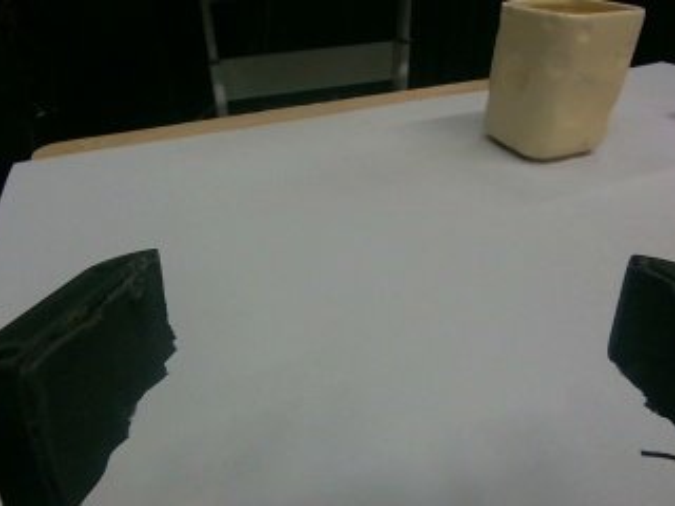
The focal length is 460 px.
[request] What's the depth to the cup @ (x=562, y=74)? No need to be exact.
[reply] 330 millimeters
[request] Quick one: the surface at (x=570, y=418) nearer the lens than the surface at (x=568, y=235)?
[reply] yes
[request] The surface at (x=283, y=437) — depth? No need to be exact.
[reply] 180 millimeters
[request] How far is the surface at (x=446, y=433) from me, looking through this camera? No need to be exact.
[reply] 179 millimeters
[request] am i right that the surface at (x=659, y=146) is further from camera than the surface at (x=598, y=399)
[reply] yes
